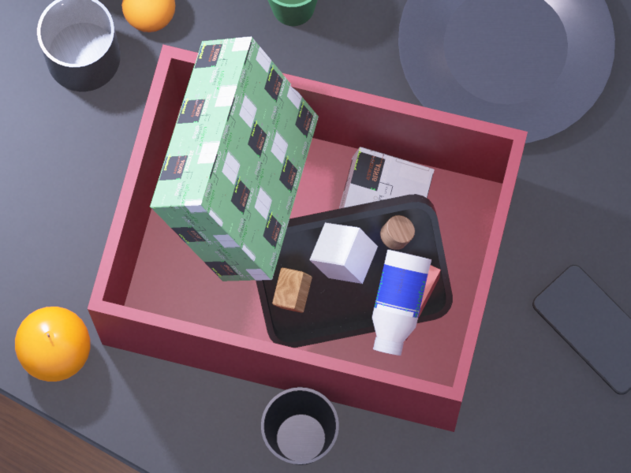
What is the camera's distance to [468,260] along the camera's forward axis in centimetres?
280.9

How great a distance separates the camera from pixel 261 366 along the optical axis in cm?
268.3

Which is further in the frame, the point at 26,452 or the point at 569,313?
the point at 26,452

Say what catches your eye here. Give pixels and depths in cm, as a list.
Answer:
- cup (300, 426): 276.1 cm
- block (292, 290): 269.0 cm

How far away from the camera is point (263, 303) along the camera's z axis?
2.712 m

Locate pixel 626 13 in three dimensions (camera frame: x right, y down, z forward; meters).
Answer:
(0.356, -0.256, 2.887)

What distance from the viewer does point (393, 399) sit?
8.775 ft

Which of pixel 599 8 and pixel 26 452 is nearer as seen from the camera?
pixel 599 8

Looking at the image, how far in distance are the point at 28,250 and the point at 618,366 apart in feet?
2.189

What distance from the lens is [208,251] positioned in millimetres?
2619

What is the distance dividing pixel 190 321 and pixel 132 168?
21.7cm

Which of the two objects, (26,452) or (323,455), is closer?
(323,455)

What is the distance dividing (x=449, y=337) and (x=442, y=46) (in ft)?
1.115

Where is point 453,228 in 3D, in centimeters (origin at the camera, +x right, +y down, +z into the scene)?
(15.5, -0.9, 281.9)

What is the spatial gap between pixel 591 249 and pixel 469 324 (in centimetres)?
25.6

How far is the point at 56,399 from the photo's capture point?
109.28 inches

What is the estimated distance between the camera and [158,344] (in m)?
2.713

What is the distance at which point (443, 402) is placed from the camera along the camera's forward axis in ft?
8.610
